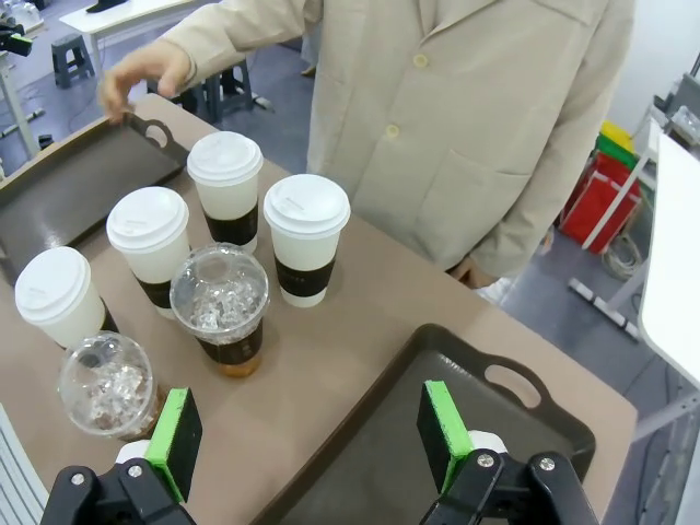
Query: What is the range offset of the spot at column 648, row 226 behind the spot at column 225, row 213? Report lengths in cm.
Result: 176.9 cm
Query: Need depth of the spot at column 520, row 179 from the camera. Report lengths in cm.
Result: 48.1 cm
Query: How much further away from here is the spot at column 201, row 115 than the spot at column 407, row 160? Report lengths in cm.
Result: 165.4 cm
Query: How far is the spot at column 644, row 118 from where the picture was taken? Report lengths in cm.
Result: 203.0 cm
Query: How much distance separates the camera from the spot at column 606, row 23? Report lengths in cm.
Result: 30.8 cm
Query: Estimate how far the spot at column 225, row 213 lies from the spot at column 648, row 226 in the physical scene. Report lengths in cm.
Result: 287.3 cm
